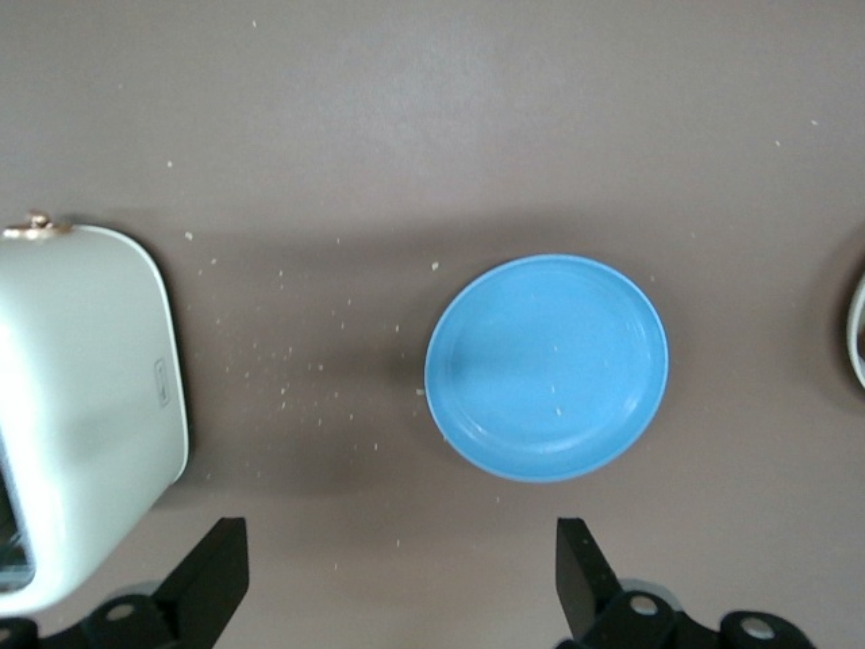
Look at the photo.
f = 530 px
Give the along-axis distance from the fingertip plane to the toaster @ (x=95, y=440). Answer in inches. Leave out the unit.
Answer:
6.3
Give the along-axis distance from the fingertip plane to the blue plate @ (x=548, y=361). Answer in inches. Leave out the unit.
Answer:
11.1
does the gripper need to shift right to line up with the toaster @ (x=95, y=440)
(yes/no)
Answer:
No
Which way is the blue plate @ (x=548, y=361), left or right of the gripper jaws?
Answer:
right
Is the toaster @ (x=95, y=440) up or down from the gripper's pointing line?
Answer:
down
